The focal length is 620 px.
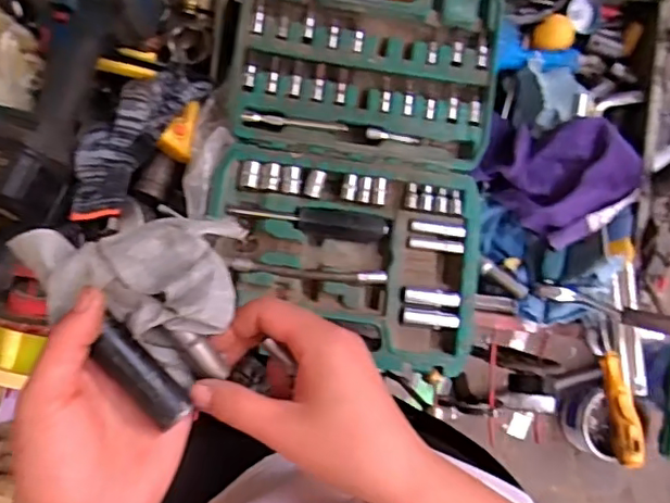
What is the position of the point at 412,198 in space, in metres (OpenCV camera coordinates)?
(0.072, -0.049, 0.590)

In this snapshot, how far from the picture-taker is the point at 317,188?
58.0cm

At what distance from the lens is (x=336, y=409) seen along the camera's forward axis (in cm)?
31.0

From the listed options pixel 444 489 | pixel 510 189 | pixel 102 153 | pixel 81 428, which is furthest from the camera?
pixel 510 189

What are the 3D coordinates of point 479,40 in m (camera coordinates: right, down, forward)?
(0.138, -0.202, 0.616)

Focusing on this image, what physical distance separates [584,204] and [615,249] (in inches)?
2.12

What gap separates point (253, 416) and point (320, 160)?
314 mm

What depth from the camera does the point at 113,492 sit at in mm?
291

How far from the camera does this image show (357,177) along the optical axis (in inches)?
23.01

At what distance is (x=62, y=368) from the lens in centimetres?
28.2

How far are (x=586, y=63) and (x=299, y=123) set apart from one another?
0.311 meters

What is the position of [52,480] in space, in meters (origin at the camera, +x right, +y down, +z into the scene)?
(-0.130, 0.105, 0.275)

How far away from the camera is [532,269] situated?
25.05 inches

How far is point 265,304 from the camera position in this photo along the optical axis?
13.34 inches

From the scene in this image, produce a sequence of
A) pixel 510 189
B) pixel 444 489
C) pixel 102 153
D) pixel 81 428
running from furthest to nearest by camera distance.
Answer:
pixel 510 189, pixel 102 153, pixel 444 489, pixel 81 428

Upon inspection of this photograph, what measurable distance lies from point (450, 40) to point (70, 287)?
450 millimetres

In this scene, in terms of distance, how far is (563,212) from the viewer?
1.969ft

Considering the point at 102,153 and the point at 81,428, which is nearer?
the point at 81,428

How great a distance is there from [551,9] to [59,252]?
0.555 metres

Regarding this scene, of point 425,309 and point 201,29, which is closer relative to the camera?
point 425,309

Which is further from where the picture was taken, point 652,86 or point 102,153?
point 652,86

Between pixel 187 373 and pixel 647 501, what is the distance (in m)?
1.373

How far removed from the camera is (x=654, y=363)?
127.9 cm
